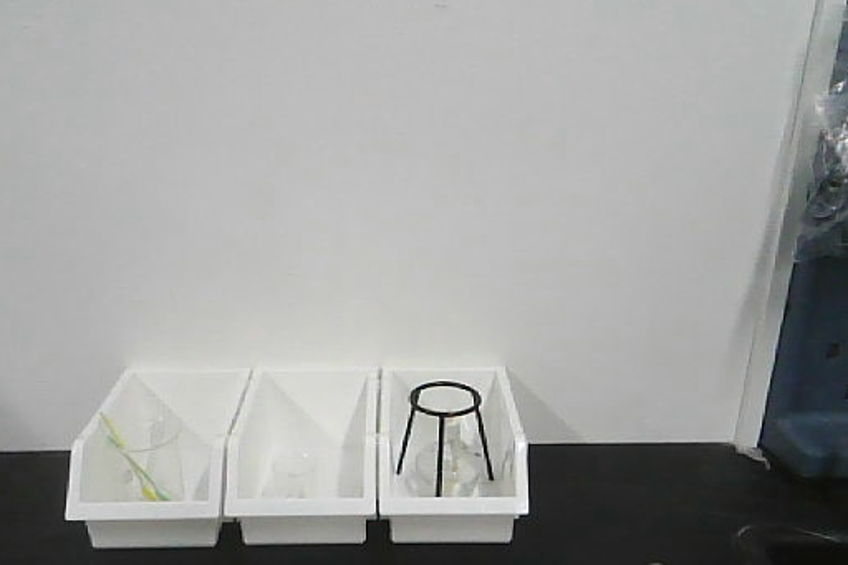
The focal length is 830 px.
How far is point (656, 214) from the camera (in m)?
0.949
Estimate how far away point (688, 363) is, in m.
1.025
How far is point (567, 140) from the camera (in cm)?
91.1
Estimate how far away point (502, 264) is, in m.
0.963
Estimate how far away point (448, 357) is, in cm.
101.1
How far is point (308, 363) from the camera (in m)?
1.012
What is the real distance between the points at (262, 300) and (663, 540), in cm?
52.8
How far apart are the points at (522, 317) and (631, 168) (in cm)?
20.6
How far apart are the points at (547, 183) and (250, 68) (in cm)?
34.4
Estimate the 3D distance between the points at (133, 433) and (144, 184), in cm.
29.6
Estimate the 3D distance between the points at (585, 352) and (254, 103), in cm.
47.7
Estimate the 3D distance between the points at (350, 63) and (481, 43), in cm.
13.9
